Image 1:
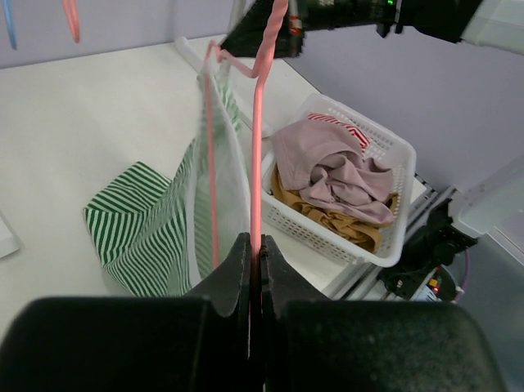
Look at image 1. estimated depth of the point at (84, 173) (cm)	53.7
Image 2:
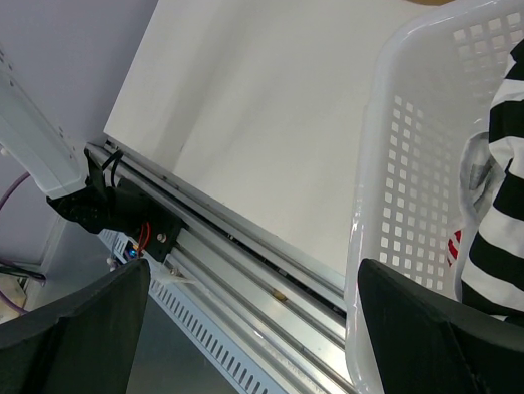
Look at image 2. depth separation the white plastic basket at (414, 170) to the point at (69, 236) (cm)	49.2
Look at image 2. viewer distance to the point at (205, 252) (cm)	50.6
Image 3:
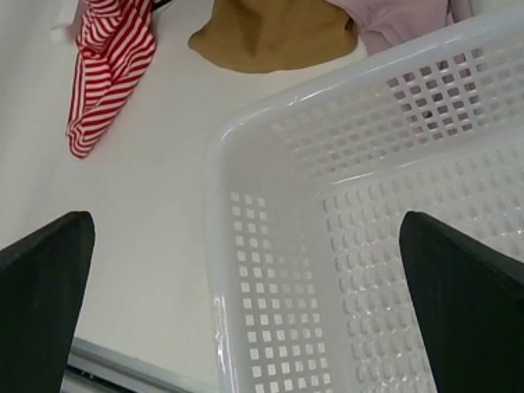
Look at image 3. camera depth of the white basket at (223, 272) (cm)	35.2
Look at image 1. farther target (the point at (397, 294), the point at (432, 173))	point at (432, 173)
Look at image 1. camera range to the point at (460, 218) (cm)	50.4
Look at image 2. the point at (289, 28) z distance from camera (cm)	51.4
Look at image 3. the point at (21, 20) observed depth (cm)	69.6
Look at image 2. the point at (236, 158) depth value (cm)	51.5
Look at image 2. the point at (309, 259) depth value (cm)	40.5
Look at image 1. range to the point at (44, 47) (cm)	63.8
